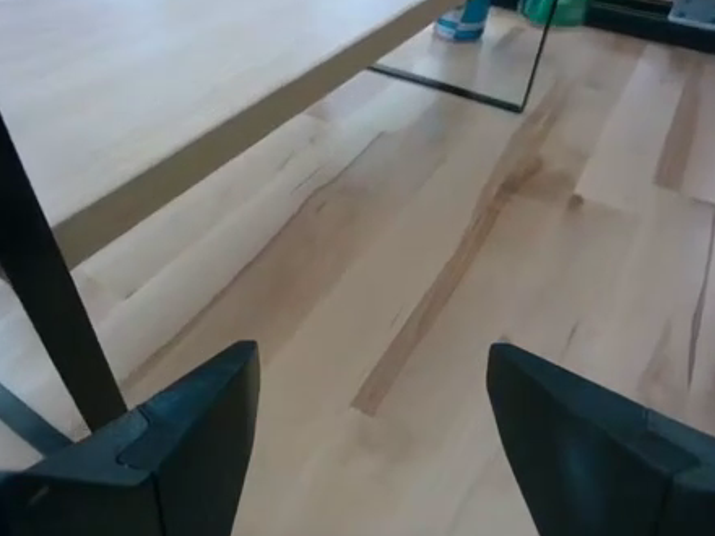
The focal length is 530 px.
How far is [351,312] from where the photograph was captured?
0.279m

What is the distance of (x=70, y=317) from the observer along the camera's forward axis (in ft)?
0.340

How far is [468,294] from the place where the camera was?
0.293m

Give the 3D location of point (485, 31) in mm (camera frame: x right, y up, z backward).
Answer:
(133, 249, -565)

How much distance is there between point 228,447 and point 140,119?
0.279 feet

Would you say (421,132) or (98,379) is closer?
(98,379)

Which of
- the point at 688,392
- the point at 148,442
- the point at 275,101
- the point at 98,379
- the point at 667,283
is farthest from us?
the point at 667,283

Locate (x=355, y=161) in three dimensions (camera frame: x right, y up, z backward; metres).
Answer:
(-0.003, 0.076, -0.380)

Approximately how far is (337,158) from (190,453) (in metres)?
0.331

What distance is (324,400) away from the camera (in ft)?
0.787

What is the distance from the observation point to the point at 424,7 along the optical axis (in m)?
0.201

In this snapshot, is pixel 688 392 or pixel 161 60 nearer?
pixel 161 60

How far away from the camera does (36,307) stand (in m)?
0.096

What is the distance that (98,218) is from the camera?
104 millimetres

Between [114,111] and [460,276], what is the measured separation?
8.50 inches

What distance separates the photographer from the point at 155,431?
66mm

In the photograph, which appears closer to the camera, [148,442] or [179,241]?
[148,442]

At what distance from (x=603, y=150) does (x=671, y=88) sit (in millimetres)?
146

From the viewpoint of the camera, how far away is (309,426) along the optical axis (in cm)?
23.1

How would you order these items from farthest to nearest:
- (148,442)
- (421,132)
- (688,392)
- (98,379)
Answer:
(421,132) → (688,392) → (98,379) → (148,442)

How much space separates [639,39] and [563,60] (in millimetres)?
112

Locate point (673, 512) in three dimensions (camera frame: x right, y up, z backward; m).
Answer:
(0.035, -0.027, -0.059)

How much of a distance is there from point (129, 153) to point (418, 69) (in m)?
0.424
